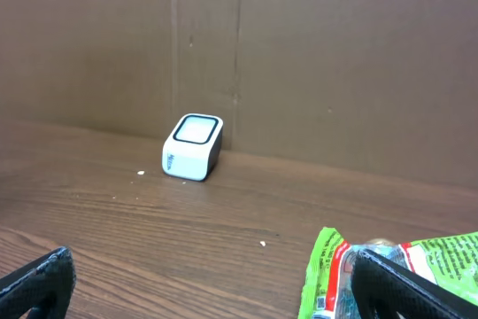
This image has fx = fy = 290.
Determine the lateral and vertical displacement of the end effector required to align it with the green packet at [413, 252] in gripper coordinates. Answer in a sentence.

Go 0.181 m right and 0.112 m down.

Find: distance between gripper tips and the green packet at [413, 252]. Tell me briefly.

Something like 0.247 m.

